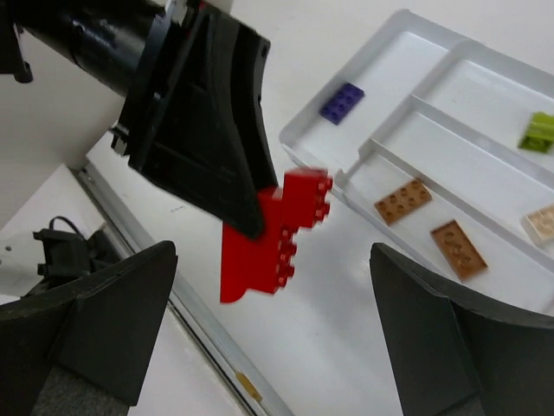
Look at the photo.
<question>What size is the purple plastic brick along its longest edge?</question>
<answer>64 millimeters.</answer>
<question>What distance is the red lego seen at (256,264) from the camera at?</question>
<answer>212 millimeters.</answer>
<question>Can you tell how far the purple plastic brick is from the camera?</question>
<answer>499 millimeters.</answer>
